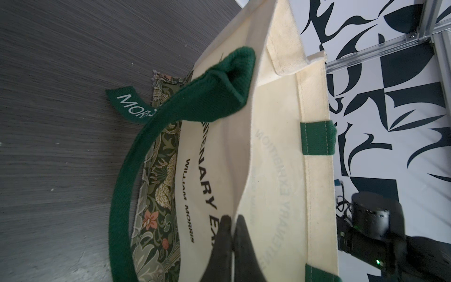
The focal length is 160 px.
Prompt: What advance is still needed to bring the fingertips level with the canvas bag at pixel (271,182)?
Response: Looks like 114 millimetres.

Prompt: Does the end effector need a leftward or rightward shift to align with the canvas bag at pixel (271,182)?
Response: Hmm, right.

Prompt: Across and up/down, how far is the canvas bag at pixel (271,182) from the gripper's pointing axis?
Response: You'd move 66 millimetres to the right and 69 millimetres down.

